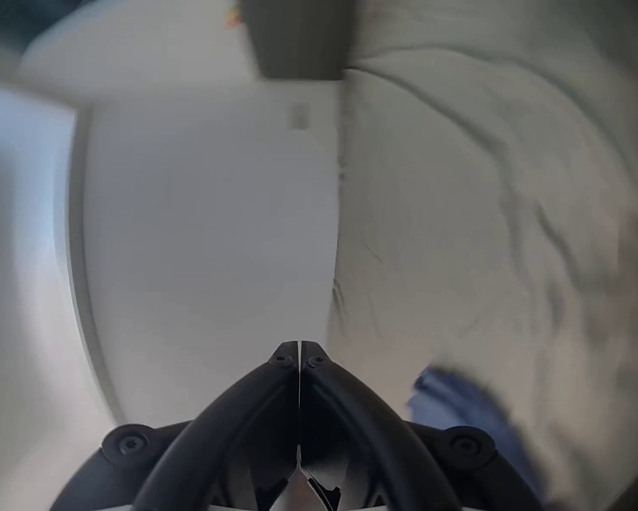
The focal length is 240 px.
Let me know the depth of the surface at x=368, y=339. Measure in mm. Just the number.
814
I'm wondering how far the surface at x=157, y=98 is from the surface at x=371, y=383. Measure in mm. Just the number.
1943
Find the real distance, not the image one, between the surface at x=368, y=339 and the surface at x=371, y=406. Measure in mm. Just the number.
802
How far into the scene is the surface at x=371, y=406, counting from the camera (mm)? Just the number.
67
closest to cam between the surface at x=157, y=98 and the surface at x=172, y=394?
surface at x=157, y=98
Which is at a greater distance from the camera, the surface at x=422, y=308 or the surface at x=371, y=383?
surface at x=371, y=383
